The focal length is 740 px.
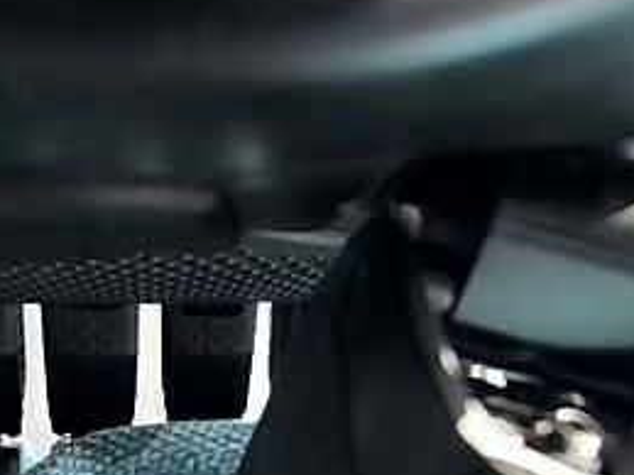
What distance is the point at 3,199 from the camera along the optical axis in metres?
0.063

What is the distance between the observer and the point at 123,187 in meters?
0.064

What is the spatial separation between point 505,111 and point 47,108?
0.035 meters

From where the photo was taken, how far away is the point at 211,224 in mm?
72

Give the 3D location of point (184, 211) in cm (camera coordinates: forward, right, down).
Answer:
(6.8, -1.2, -0.2)

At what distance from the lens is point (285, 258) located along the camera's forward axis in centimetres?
9.4

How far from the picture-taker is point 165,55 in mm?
56

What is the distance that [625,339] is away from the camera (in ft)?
0.232

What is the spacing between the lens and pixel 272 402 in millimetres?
78

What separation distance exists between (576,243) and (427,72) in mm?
19

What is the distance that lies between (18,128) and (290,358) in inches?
1.41

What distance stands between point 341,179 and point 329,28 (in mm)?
15

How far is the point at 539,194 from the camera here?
0.225 ft

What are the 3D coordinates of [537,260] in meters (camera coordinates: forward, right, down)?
(0.066, 0.018, 0.002)

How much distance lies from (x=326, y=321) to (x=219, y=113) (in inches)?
0.96

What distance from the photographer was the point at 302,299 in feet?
0.347

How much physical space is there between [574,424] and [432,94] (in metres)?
0.030

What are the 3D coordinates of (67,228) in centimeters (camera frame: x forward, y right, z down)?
(6.8, -2.3, -0.1)
